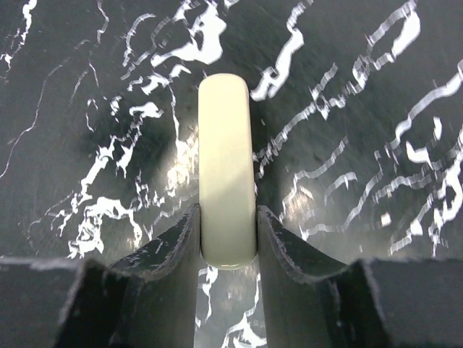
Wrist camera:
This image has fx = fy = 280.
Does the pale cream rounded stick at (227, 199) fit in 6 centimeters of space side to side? Yes.
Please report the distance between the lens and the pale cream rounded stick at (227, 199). Roughly 13.7 centimeters from the viewpoint.
